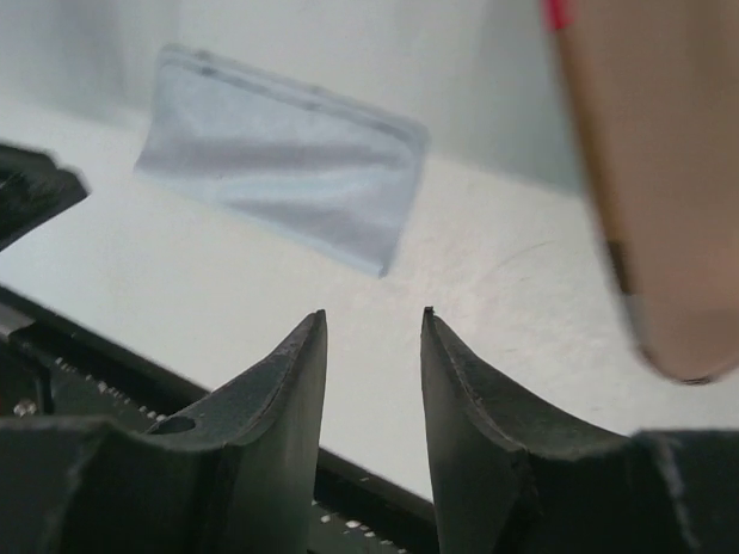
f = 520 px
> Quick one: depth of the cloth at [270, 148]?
23.5 centimeters
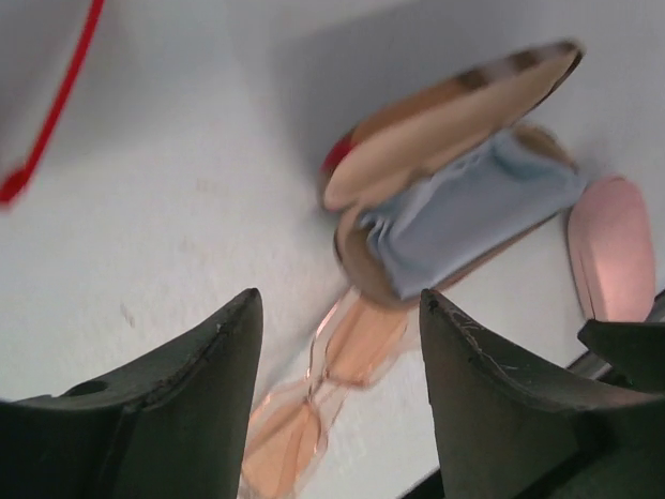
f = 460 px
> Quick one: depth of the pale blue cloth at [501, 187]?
26.5 centimeters
